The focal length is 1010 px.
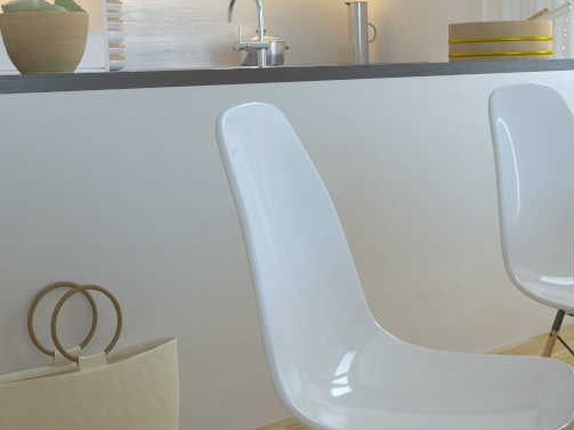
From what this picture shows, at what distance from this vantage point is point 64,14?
2321 mm

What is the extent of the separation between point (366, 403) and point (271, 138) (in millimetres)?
430

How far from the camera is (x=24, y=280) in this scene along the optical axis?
7.40ft

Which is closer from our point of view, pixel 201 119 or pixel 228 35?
pixel 201 119

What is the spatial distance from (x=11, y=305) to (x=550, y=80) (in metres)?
2.00

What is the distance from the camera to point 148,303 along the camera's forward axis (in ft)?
8.08

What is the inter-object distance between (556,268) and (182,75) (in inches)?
39.3

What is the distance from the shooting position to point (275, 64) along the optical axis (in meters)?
5.31

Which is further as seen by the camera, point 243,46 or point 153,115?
point 243,46

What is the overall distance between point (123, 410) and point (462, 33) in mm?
1913

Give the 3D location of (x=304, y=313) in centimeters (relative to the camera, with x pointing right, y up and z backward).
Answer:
(3, -15, -155)

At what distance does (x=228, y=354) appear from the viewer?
2.63 metres

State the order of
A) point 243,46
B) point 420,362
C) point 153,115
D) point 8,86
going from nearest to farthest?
point 420,362 → point 8,86 → point 153,115 → point 243,46

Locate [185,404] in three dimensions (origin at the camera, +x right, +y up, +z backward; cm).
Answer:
(-25, -47, -256)

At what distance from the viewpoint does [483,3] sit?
5.15 meters

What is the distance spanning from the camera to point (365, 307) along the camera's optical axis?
1719mm

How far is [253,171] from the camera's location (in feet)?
4.92

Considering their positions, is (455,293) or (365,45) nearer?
(455,293)

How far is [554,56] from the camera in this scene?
4808 millimetres

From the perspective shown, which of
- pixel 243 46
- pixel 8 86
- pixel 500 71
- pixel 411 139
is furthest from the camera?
pixel 500 71

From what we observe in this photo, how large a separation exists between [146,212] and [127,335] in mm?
295

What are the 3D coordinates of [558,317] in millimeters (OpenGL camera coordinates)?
(564, -213, -2078)

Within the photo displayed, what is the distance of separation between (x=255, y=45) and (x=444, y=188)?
81 cm
